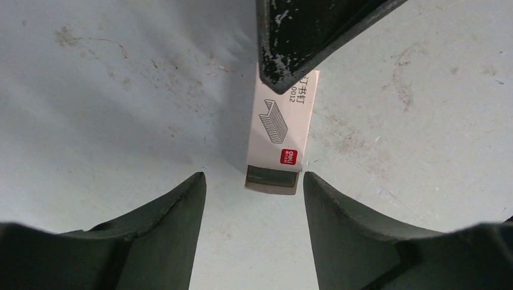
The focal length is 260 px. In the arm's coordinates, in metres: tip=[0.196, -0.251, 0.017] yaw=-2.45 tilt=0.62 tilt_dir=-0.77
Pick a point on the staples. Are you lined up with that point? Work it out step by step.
Staples: at (270, 177)
Where the gripper would land if it went straight down: (254, 176)
Error right in the picture ≈ 0.009 m
Error up in the picture ≈ 0.002 m
Picture right, in the arm's axes = (cos(yaw), sin(yaw)) = (cos(-2.45), sin(-2.45)) = (-0.770, -0.638)
Picture up, in the arm's axes = (-sin(yaw), cos(yaw)) = (0.638, -0.770)
Move = error right * picture right + error up * picture up = 0.009 * (-0.770, -0.638) + 0.002 * (0.638, -0.770) = (-0.006, -0.007) m
Goal = tip + move = (0.196, -0.251) + (-0.006, -0.007) = (0.190, -0.258) m
Distance to move = sqrt((-0.006)^2 + (-0.007)^2) = 0.009 m
Lined up (within 0.02 m)? 0.009 < 0.02, so yes
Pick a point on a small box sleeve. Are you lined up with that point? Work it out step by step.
Small box sleeve: at (282, 120)
Where the gripper would land if it went straight down: (254, 176)
Error right in the picture ≈ 0.015 m
Error up in the picture ≈ 0.033 m
Picture right, in the arm's axes = (cos(yaw), sin(yaw)) = (cos(-2.45), sin(-2.45)) = (-0.770, -0.638)
Picture up, in the arm's axes = (-sin(yaw), cos(yaw)) = (0.638, -0.770)
Move = error right * picture right + error up * picture up = 0.015 * (-0.770, -0.638) + 0.033 * (0.638, -0.770) = (0.010, -0.035) m
Goal = tip + move = (0.196, -0.251) + (0.010, -0.035) = (0.206, -0.286) m
Distance to move = sqrt(0.010^2 + (-0.035)^2) = 0.036 m
Lined up (within 0.02 m)? 0.036 >= 0.02, so no
